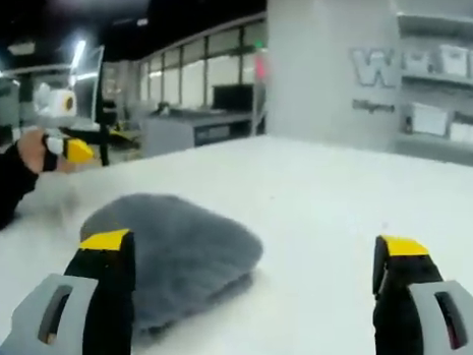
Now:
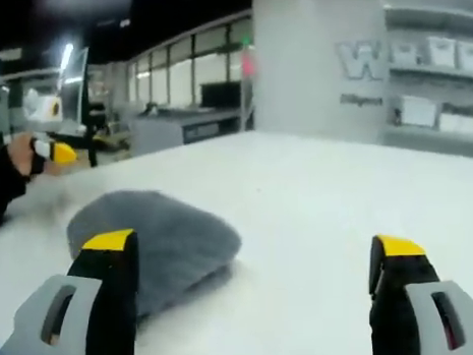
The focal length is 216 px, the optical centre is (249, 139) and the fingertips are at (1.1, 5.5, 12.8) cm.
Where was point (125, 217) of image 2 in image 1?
[138, 220]
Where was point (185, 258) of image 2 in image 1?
[205, 266]
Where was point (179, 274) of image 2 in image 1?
[200, 282]
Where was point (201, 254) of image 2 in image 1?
[222, 262]
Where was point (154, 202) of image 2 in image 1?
[171, 207]
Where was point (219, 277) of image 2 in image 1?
[240, 285]
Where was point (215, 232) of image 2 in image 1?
[237, 240]
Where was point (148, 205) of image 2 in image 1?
[165, 210]
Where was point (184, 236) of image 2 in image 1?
[205, 243]
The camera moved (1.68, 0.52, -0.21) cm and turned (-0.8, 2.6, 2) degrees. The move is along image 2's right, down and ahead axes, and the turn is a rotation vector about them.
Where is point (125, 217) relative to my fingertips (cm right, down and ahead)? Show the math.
In image 1: (138, 220)
Lens distortion: too large to triangulate
Depth ≈ 21.4 cm
Right of the camera ≈ -14.8 cm
Down from the camera ≈ 9.3 cm
Offset = (right, down, depth) - fingertips = (-14.8, 9.3, 21.4) - (1.1, 5.5, 12.8) = (-15.9, 3.8, 8.6) cm
Between the fingers? no
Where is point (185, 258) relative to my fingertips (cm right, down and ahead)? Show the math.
In image 1: (205, 266)
Lens distortion: too large to triangulate
Depth ≈ 16.9 cm
Right of the camera ≈ -5.8 cm
Down from the camera ≈ 10.9 cm
Offset = (right, down, depth) - fingertips = (-5.8, 10.9, 16.9) - (1.1, 5.5, 12.8) = (-6.9, 5.4, 4.1) cm
Between the fingers? no
